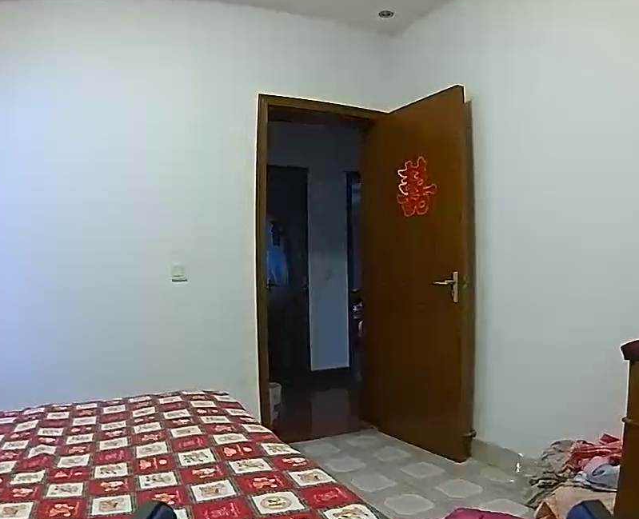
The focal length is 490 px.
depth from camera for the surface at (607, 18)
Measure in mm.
1625
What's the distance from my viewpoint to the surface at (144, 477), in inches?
33.0
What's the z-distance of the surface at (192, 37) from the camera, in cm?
254.6
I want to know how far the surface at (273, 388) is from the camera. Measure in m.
2.932
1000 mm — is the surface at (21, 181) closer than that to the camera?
no
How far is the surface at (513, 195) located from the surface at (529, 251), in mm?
281
